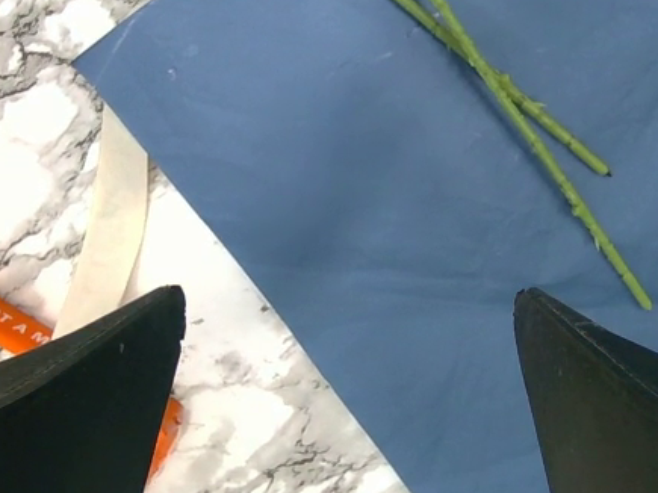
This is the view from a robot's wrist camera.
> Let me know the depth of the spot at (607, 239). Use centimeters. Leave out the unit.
25.8
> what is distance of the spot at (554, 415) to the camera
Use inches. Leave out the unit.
4.6
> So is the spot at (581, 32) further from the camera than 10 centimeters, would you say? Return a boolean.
True
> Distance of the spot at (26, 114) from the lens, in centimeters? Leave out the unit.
26.6
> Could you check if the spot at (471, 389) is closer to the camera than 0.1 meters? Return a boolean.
False
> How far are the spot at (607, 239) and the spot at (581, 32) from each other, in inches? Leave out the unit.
3.6
